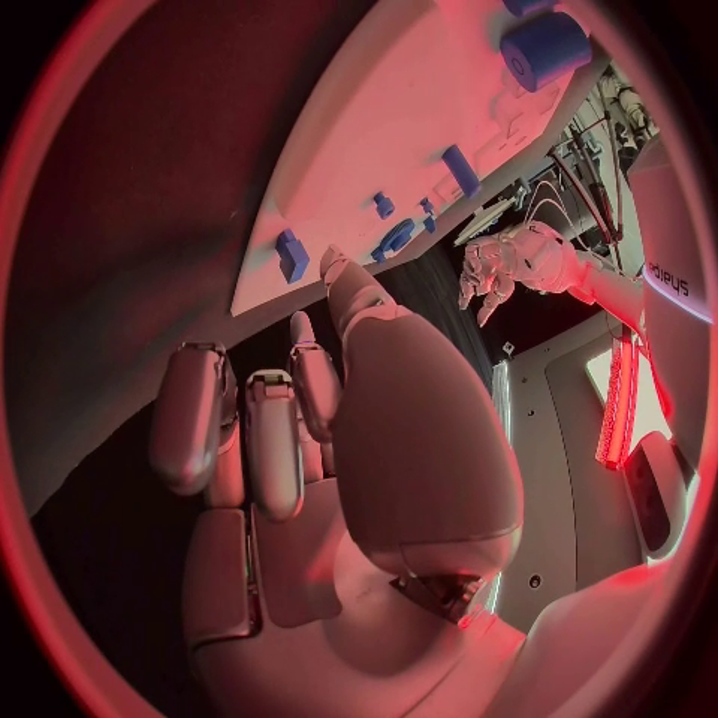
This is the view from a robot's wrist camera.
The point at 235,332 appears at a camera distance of 233mm.
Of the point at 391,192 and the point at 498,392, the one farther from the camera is the point at 498,392.
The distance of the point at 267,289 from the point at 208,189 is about 125mm.
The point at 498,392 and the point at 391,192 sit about 3056mm from each other.
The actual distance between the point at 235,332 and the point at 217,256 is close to 147mm.
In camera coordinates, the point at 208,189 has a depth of 64mm.
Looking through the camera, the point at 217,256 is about 104mm away.
